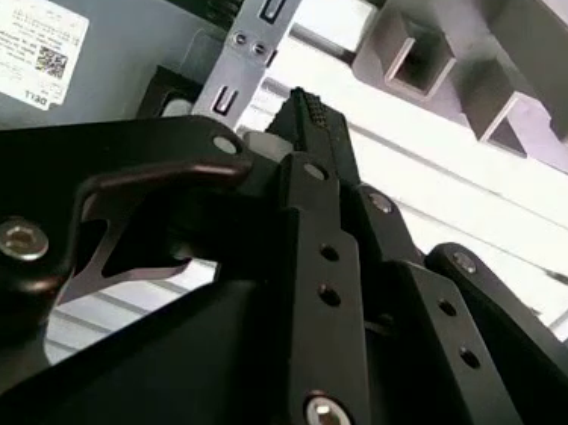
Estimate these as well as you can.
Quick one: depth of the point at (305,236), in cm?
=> 9.7 cm
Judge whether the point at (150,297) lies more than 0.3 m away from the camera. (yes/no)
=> Yes
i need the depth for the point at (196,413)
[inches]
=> 2.7 in
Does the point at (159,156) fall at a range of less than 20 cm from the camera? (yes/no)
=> Yes
